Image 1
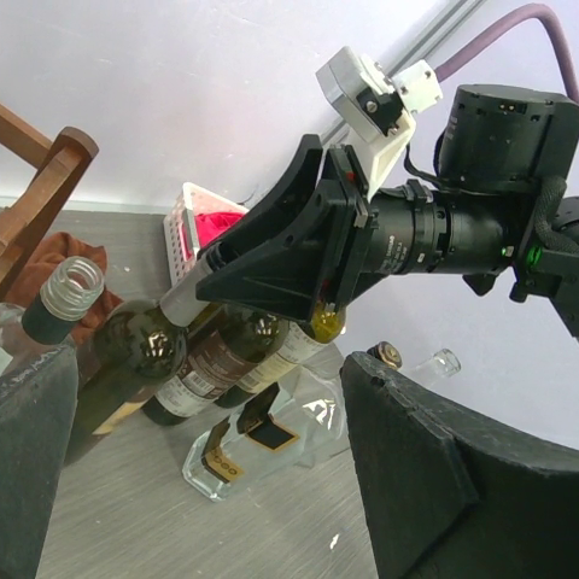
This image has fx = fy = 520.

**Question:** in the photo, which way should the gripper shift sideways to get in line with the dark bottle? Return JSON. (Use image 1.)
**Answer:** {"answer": "left"}

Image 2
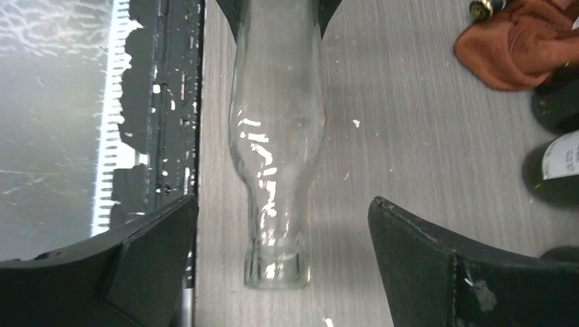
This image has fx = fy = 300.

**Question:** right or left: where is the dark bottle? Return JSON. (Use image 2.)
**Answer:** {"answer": "right"}

